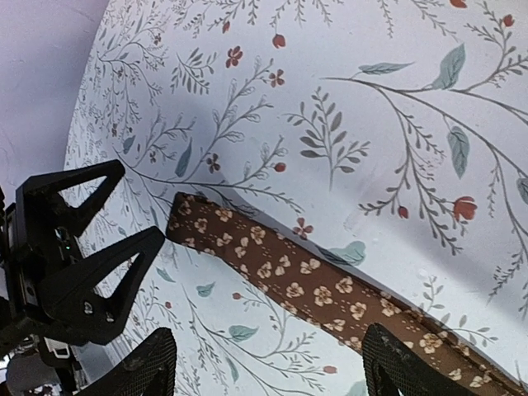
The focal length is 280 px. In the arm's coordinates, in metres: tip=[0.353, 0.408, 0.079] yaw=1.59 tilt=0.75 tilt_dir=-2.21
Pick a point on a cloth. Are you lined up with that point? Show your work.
Cloth: at (308, 286)
Spot straight below the gripper: (334, 292)
Error right in the image ~ -0.015 m
Error up in the image ~ 0.001 m
Image right, in the arm's axes = (cos(yaw), sin(yaw)) = (cos(1.59), sin(1.59)) = (-0.019, 1.000)
Image up, in the arm's axes = (-sin(yaw), cos(yaw)) = (-1.000, -0.019)
Move = error right * image right + error up * image up = -0.015 * (-0.019, 1.000) + 0.001 * (-1.000, -0.019) = (-0.001, -0.015) m
New position = tip + move = (0.353, 0.408) + (-0.001, -0.015) = (0.352, 0.393) m
Length of the move = sqrt((-0.001)**2 + (-0.015)**2) = 0.015 m
Lined up (within 0.02 m)? 0.015 < 0.02, so yes
